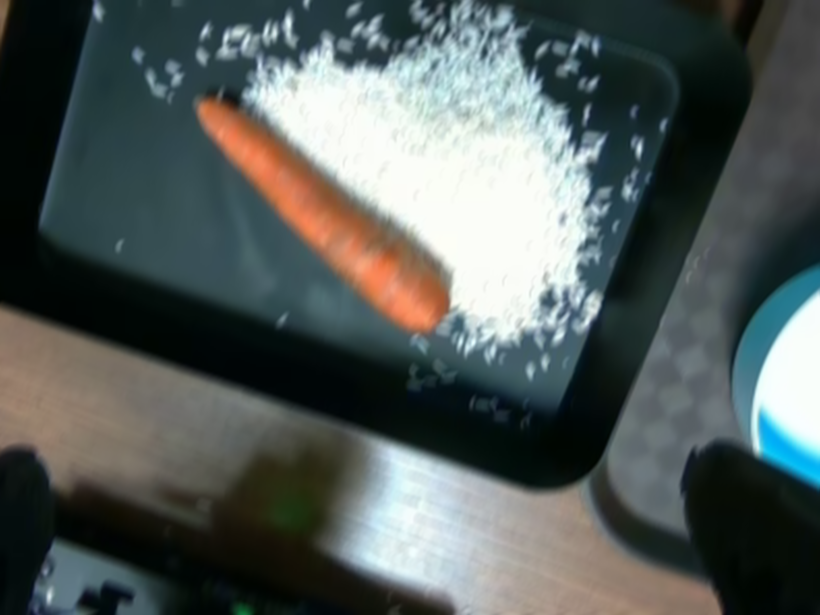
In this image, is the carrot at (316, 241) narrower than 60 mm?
Yes.
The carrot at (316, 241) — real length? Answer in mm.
134 mm.
